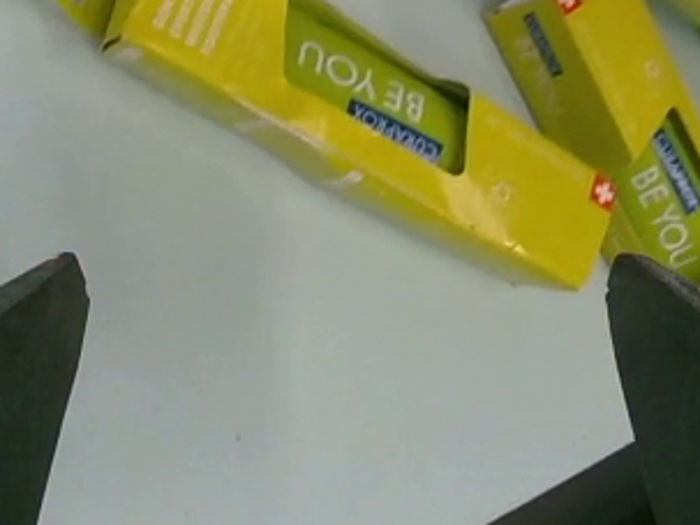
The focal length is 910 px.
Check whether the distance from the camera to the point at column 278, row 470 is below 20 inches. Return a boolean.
true
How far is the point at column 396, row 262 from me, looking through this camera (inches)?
11.1 inches
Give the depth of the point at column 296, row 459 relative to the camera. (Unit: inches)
10.4 inches
